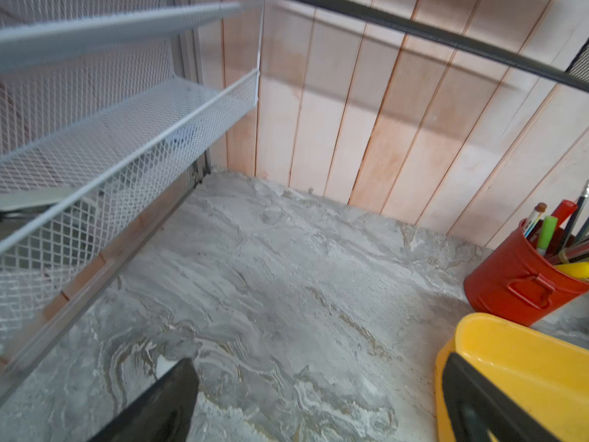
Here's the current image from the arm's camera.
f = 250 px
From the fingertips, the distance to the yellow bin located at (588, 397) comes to 38.1 centimeters.
